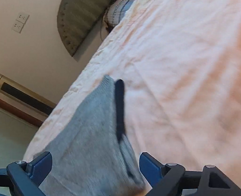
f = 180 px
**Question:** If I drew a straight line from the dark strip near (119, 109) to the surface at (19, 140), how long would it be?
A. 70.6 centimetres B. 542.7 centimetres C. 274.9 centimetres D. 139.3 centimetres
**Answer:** D

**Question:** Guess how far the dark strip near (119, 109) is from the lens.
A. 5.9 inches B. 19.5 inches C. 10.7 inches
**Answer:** C

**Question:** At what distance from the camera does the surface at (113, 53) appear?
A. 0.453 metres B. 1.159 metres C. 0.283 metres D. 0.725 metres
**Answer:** A

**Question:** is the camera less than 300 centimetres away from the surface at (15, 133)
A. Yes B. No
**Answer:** A

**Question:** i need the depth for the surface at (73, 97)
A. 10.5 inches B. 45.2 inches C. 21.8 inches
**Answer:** C

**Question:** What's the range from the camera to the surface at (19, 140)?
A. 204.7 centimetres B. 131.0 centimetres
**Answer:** B

